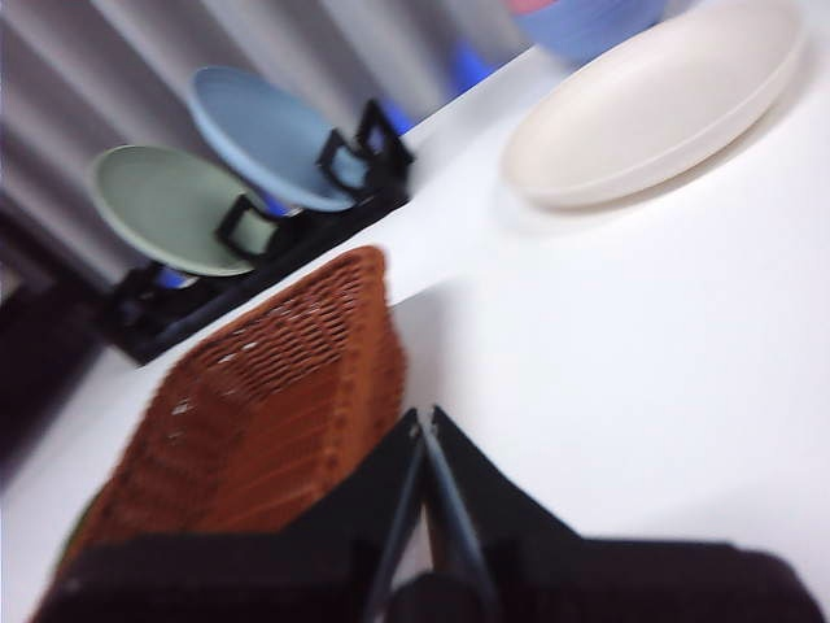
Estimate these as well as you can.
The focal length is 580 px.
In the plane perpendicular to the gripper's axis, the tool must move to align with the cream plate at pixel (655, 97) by 161 millimeters right and 61 millimeters up.
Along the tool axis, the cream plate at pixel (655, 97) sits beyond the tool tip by 334 millimeters.
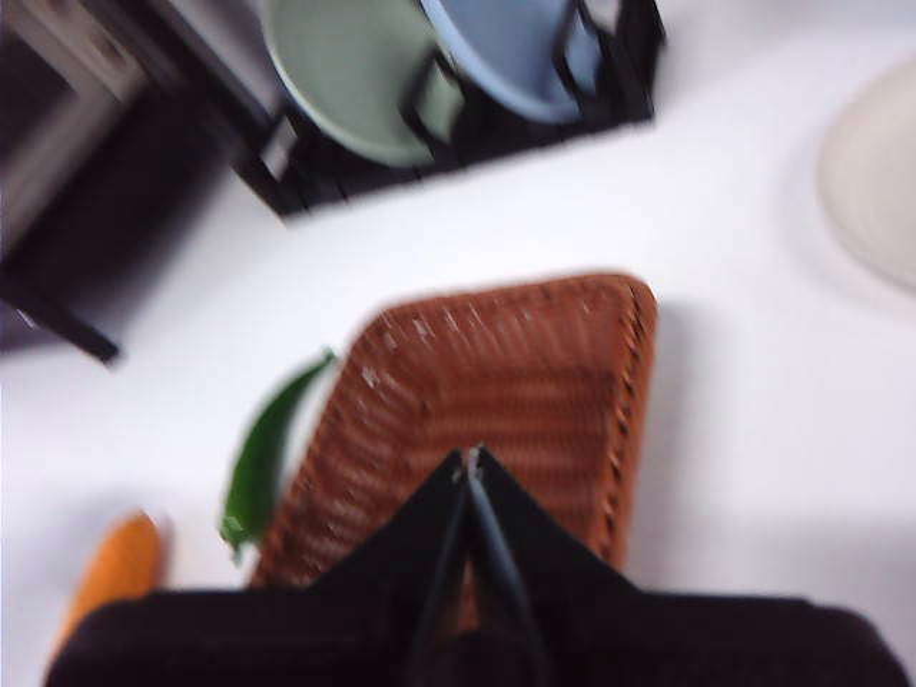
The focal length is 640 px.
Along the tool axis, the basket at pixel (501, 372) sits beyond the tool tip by 269 millimeters.
